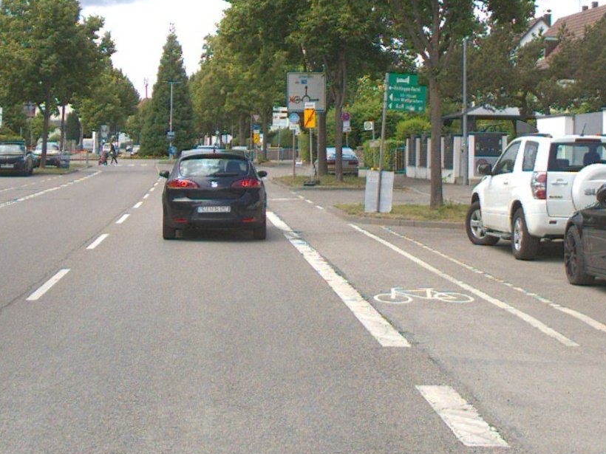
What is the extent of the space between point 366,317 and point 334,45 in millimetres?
33094

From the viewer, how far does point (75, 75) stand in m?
68.6

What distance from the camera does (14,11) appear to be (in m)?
67.4

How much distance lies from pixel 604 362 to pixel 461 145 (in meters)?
35.6

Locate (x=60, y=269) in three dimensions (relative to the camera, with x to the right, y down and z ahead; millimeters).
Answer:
(-3064, 507, 15045)

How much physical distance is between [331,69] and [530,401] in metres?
36.9

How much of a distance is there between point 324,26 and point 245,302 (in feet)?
101

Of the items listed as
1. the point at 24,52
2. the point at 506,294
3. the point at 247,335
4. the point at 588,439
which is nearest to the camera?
the point at 588,439

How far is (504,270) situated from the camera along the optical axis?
15085mm

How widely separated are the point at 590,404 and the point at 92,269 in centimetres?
880

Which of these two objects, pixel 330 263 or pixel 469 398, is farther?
pixel 330 263

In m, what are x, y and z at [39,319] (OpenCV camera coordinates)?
(-2.34, 0.78, 10.60)

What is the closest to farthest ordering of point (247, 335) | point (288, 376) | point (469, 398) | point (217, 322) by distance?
point (469, 398) → point (288, 376) → point (247, 335) → point (217, 322)

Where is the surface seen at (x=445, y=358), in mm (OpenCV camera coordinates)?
(1035, 909, 8840)

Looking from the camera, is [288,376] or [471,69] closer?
[288,376]

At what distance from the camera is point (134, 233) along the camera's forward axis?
21073 millimetres

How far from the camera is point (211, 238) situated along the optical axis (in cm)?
2007

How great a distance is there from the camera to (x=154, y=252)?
17.3m

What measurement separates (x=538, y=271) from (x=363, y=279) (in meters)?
2.43

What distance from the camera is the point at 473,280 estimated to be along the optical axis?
45.3 feet

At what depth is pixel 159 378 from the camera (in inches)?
314

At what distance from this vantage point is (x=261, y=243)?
62.1ft
